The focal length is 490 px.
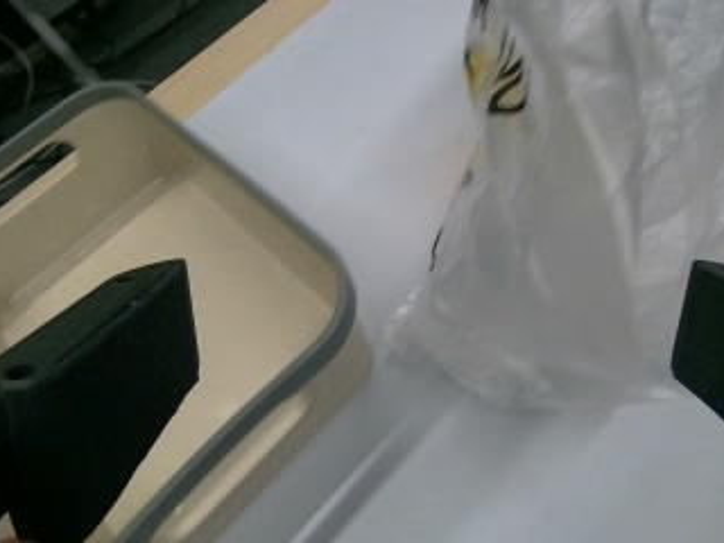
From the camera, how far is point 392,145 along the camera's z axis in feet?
1.211

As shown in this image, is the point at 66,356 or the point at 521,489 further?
the point at 521,489

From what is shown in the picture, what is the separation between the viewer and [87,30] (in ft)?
5.854

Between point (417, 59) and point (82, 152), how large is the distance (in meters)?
0.264

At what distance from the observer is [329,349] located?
0.695 feet

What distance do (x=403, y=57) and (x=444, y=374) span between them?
0.273m

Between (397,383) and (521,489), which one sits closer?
(521,489)

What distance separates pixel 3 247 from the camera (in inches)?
14.12

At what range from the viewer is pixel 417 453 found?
0.862 feet

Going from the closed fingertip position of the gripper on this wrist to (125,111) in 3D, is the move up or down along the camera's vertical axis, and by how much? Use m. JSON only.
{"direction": "up", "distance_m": 0.106}

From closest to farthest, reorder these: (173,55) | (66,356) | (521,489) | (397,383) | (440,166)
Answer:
(66,356) → (521,489) → (397,383) → (440,166) → (173,55)

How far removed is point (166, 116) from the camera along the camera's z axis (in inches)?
12.17

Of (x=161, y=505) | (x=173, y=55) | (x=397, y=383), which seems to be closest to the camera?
(x=161, y=505)

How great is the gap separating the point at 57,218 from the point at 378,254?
23.8 centimetres

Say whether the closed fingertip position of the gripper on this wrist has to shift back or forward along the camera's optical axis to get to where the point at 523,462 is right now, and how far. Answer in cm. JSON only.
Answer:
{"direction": "forward", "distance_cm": 13.9}

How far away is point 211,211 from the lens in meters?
0.378

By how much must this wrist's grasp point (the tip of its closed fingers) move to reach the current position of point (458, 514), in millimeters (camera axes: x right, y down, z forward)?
(36, 127, 137)

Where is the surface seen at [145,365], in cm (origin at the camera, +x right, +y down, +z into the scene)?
(-3.3, 1.4, 7.8)

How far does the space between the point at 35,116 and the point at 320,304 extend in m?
1.696

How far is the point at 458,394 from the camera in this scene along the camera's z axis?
0.271 meters

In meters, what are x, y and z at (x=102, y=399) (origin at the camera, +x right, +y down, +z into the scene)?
(-0.035, 0.017, 0.069)

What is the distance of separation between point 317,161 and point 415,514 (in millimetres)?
254

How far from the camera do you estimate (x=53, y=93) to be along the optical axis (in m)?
1.631

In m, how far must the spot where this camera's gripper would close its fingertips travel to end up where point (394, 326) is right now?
0.198

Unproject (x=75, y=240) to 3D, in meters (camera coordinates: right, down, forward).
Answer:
(-0.217, -0.023, 0.389)

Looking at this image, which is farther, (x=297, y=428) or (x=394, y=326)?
(x=394, y=326)

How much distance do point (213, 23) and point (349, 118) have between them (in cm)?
148.3
